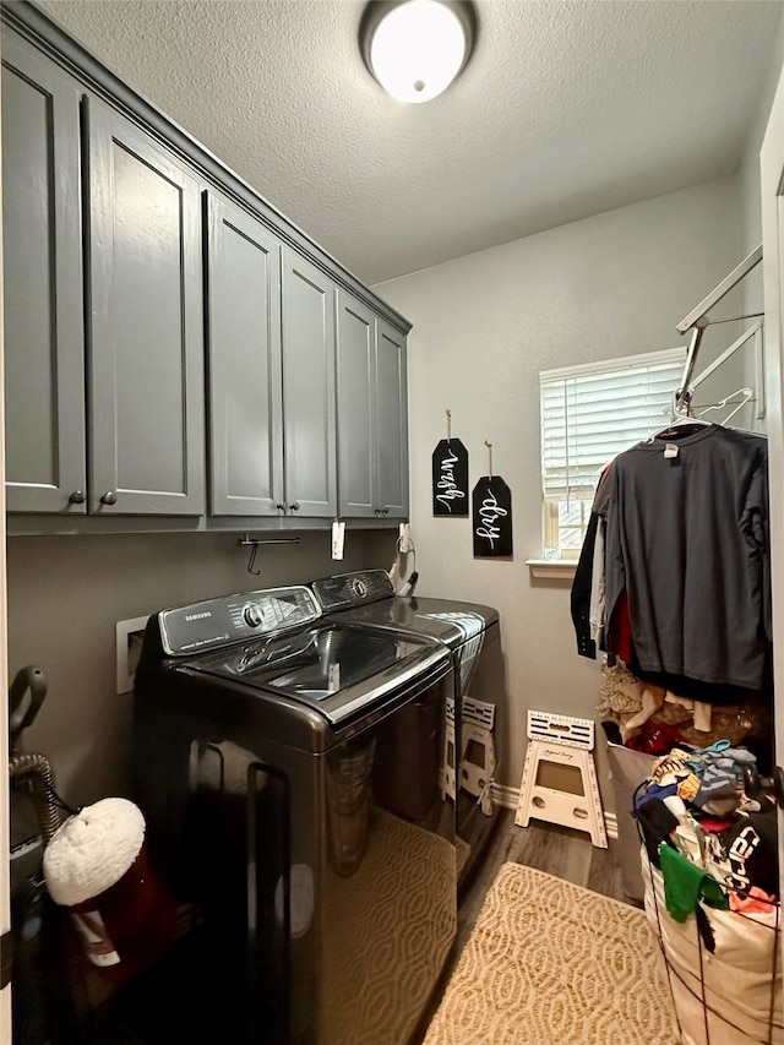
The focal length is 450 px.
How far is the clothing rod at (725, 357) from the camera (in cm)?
142.6
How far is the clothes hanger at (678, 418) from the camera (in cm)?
160.5
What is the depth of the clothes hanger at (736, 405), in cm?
159.7
